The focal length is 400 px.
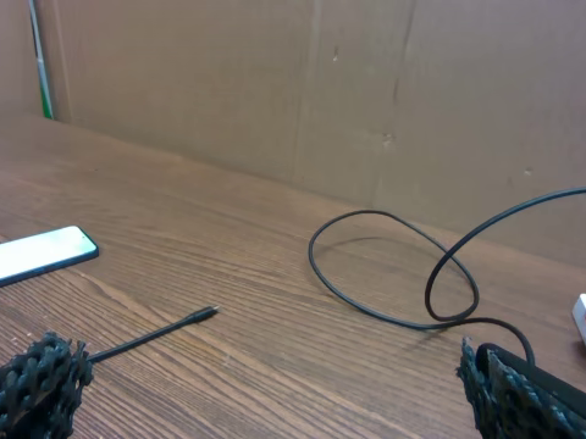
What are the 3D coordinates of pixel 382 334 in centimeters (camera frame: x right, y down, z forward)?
(8.4, 10.8, 37.3)

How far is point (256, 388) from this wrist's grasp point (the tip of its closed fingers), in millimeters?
230

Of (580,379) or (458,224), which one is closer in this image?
(580,379)

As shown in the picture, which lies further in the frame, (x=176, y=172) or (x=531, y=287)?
(x=176, y=172)

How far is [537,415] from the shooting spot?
0.073 metres

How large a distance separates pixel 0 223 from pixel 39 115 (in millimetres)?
658

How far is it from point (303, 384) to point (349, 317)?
98 millimetres

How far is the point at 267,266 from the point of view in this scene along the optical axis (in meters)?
0.456

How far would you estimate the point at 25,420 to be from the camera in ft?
0.236

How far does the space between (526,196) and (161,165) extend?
1.938 ft

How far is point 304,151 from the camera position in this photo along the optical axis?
0.663 m

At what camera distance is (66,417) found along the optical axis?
0.279 ft

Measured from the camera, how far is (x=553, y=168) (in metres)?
0.511

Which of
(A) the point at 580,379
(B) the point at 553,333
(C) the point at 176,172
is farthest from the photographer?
(C) the point at 176,172

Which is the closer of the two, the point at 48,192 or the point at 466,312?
the point at 466,312

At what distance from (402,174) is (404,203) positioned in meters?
0.044

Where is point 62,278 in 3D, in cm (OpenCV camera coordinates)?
(-23.5, 6.1, 39.6)

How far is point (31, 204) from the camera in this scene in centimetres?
53.4

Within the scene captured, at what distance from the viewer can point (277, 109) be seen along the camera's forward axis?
660mm

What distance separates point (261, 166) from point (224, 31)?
0.236 meters

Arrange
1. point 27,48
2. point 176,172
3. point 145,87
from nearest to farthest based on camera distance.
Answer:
point 176,172
point 145,87
point 27,48

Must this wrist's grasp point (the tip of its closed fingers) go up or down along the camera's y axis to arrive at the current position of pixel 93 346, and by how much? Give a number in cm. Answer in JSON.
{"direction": "down", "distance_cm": 7.1}

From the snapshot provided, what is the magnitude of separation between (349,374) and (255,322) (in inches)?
3.86

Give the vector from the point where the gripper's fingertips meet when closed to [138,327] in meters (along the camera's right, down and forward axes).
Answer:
(-0.134, 0.062, 0.252)

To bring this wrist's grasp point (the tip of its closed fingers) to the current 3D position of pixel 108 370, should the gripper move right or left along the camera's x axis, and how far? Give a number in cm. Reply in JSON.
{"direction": "left", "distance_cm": 14.1}

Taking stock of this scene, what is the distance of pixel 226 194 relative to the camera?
24.86 inches

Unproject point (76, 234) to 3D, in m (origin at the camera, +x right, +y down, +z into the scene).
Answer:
(-0.256, 0.018, 0.457)
